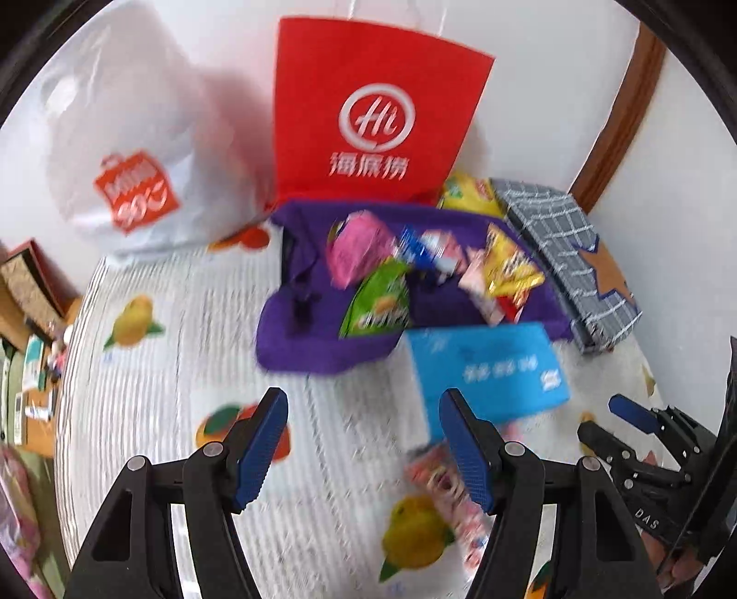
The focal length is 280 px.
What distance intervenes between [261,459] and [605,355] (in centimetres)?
47.5

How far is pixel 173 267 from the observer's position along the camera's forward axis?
0.943 feet

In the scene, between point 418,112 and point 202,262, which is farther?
point 202,262

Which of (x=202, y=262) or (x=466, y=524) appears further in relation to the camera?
(x=202, y=262)

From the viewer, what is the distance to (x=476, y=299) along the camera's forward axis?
313 millimetres

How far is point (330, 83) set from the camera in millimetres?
211

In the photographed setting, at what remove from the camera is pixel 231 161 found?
25.8cm

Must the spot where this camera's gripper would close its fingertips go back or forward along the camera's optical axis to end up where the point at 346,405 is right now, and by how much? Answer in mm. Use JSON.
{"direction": "forward", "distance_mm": 105}

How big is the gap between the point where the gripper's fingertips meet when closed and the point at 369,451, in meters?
0.112

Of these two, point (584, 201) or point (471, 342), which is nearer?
point (471, 342)

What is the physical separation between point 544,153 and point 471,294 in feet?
1.408

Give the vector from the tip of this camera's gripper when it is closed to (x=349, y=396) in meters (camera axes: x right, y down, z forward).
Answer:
(-0.011, 0.032, 0.109)

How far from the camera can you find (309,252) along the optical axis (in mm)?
314

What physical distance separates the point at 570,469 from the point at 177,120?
341mm

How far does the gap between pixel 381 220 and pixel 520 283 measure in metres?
0.199

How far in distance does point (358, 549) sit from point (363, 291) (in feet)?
0.716

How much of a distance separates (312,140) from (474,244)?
0.860 feet

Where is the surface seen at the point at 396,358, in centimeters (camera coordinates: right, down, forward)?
(2.8, 3.2, 23.5)

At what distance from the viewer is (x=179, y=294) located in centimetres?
26.8

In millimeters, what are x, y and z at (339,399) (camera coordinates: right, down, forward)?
(-20, 68, 237)

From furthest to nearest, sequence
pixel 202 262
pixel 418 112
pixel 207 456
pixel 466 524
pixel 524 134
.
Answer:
pixel 524 134 → pixel 202 262 → pixel 418 112 → pixel 466 524 → pixel 207 456

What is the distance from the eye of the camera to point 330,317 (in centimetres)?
27.9

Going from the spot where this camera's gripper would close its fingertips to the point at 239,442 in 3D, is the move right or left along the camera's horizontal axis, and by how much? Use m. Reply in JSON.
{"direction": "left", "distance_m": 0.038}

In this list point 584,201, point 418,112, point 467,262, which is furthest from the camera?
point 584,201

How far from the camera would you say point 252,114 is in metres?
0.294

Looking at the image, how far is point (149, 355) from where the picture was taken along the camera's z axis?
0.731 feet

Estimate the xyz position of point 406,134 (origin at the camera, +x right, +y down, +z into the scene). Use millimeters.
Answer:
(51, -219, 278)
